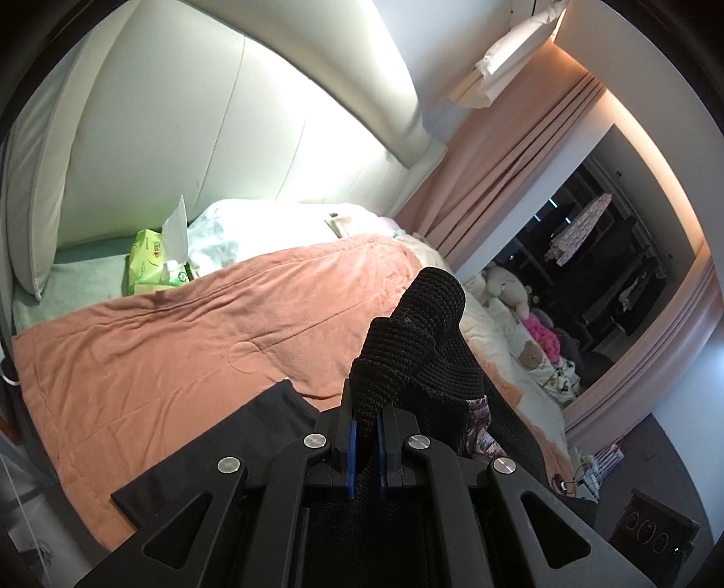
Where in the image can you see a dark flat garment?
(217,457)

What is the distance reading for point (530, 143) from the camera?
123.5 cm

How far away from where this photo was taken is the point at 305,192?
2.301 ft

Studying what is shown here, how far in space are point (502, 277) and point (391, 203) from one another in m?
0.905

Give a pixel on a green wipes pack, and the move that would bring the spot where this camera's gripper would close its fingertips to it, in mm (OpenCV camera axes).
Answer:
[154, 263], offset (-305, -110, 189)

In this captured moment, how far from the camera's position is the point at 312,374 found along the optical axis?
459 mm

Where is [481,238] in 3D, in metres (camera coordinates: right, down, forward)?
(0.748, -0.481, 1.613)

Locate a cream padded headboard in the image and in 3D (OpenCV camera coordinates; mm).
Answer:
[203, 135], at (-253, -285, 320)

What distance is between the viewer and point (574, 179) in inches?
77.21

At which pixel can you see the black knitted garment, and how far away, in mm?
[407,343], 121 mm

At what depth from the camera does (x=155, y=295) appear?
31.7cm

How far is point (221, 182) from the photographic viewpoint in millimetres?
431

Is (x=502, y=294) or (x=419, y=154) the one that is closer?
(x=419, y=154)

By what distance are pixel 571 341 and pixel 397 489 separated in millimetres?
2331

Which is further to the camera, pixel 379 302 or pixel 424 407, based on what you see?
pixel 379 302

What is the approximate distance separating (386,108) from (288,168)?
1.565ft

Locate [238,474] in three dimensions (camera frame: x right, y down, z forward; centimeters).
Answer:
(-3.6, 4.7, 6.6)

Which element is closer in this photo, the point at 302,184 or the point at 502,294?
the point at 302,184

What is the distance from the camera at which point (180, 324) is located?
352 mm

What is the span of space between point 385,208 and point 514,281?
101.0 centimetres

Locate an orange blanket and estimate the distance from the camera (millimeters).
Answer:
(180, 343), 338 millimeters

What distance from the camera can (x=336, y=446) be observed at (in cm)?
8.5
